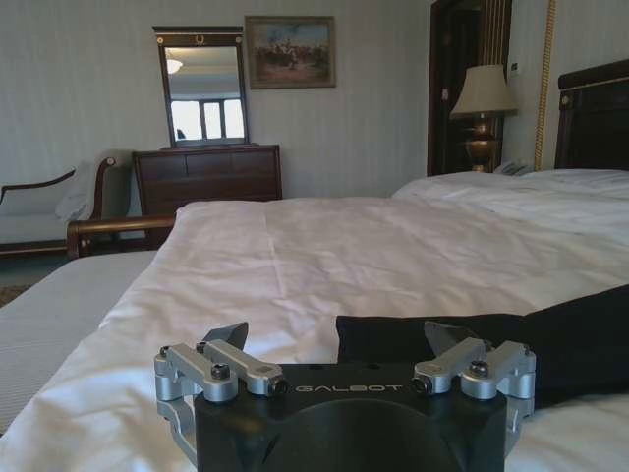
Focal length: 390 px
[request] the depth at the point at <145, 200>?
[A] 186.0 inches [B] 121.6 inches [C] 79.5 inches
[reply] B
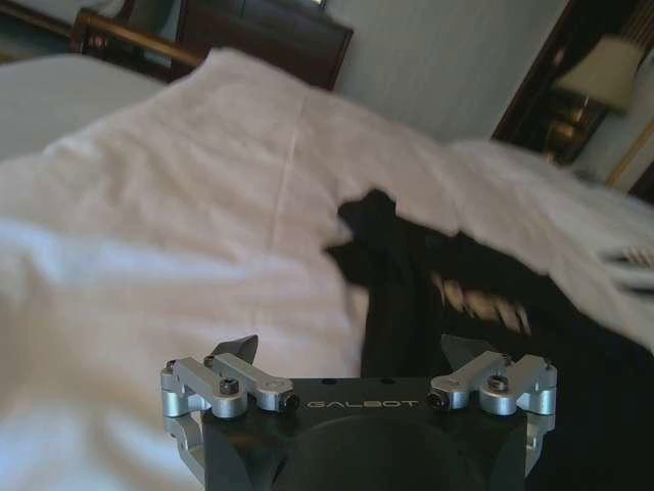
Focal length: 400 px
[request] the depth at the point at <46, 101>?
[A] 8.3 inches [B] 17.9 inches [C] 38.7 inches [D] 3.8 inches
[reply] C
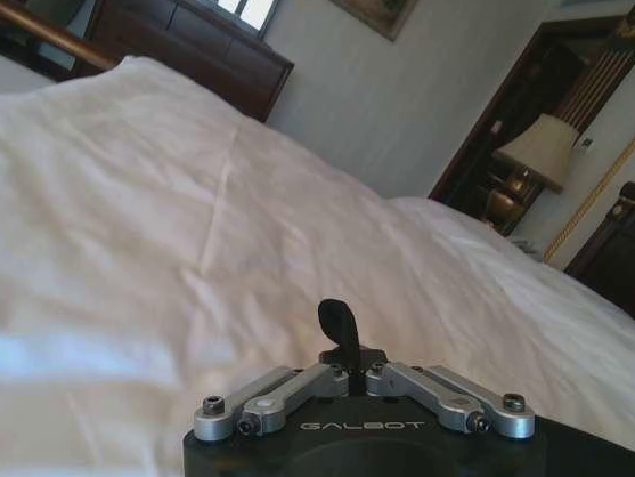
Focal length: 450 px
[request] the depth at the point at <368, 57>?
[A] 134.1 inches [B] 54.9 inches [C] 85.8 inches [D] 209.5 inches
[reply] A
